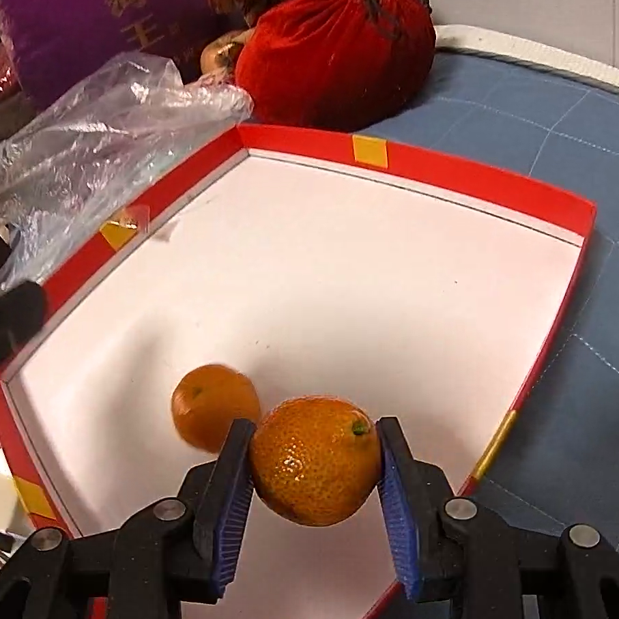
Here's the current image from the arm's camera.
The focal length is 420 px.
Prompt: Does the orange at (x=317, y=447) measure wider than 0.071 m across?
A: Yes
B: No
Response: B

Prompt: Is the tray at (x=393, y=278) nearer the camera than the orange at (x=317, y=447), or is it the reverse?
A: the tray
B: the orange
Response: B

